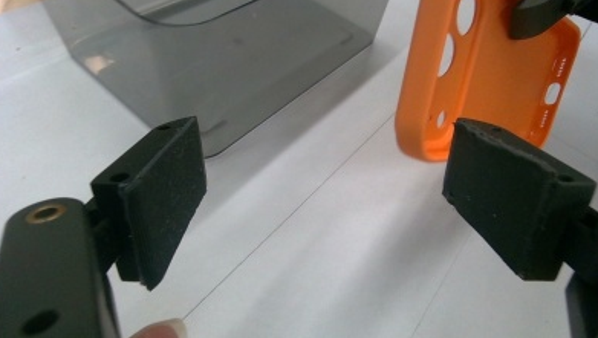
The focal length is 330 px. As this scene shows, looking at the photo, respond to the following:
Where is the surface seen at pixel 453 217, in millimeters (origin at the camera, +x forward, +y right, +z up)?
(219, 103, -32)

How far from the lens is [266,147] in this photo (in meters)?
0.232

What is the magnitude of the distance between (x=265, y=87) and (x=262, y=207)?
0.077 meters

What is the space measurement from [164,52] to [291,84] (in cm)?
11.0

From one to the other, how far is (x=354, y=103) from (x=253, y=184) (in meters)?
0.112

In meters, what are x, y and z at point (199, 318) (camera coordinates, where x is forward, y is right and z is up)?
(0.165, -0.049, -0.074)

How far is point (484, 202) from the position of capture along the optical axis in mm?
85

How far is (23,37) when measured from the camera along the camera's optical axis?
265 millimetres

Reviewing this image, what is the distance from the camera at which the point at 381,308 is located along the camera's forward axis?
0.588 feet

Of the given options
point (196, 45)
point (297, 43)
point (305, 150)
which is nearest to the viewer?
point (196, 45)

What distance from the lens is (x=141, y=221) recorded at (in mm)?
73

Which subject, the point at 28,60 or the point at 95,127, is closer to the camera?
the point at 95,127

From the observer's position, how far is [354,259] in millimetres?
193

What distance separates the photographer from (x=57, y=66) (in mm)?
251

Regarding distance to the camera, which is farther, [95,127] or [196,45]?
[95,127]

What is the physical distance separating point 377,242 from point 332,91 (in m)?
0.133

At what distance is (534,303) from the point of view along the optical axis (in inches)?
7.50
